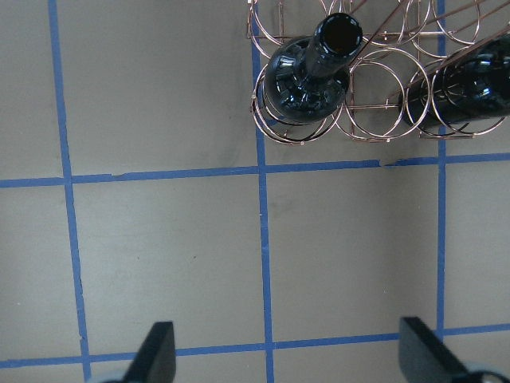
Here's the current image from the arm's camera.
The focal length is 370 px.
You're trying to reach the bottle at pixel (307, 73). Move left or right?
right
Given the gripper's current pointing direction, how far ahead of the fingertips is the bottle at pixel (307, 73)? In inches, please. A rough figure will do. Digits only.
5
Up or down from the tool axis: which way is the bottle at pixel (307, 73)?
up
